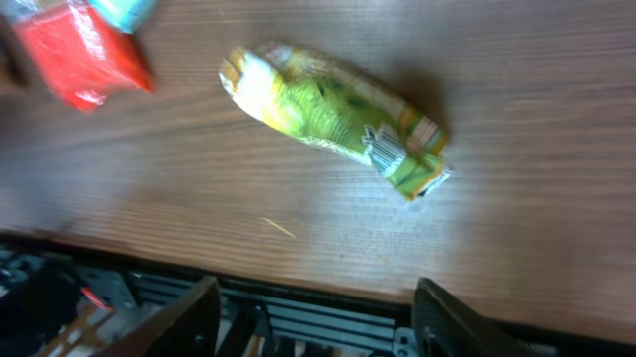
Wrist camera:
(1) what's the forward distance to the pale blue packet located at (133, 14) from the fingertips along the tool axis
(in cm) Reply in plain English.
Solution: The approach-axis offset between the TCP and the pale blue packet located at (133, 14) is 16.5 centimeters.
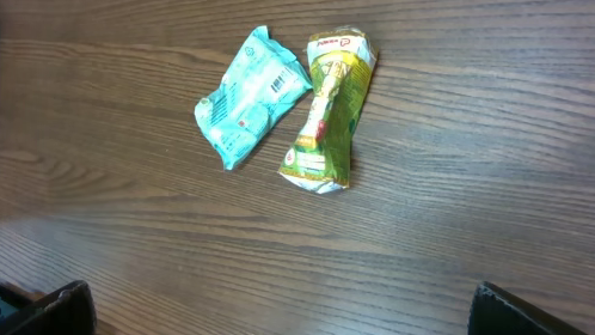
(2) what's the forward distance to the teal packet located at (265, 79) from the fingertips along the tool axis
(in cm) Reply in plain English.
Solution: The approach-axis offset between the TCP and the teal packet located at (265, 79) is 29.5 centimeters.
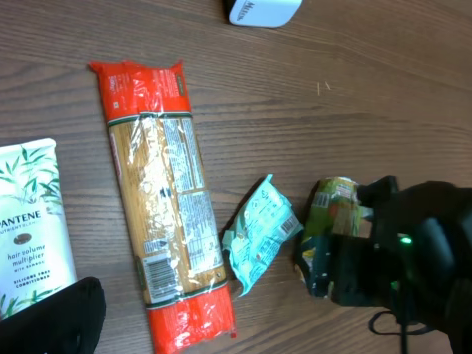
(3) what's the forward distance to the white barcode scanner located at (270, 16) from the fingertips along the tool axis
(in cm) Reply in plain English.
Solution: The approach-axis offset between the TCP and the white barcode scanner located at (270, 16) is 39.3 centimeters.
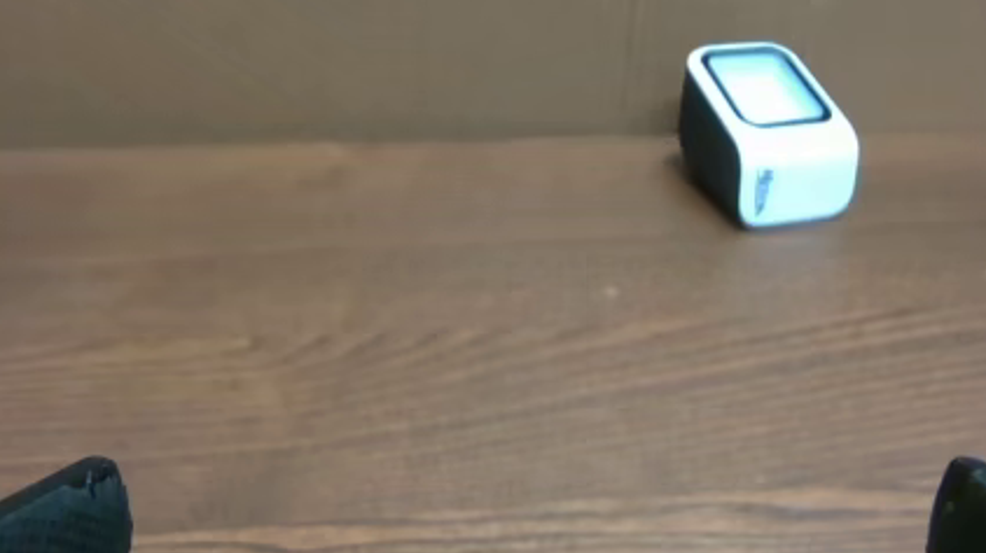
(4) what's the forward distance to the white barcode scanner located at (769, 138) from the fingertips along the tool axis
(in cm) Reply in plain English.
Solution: The approach-axis offset between the TCP and the white barcode scanner located at (769, 138) is 39.5 centimeters.
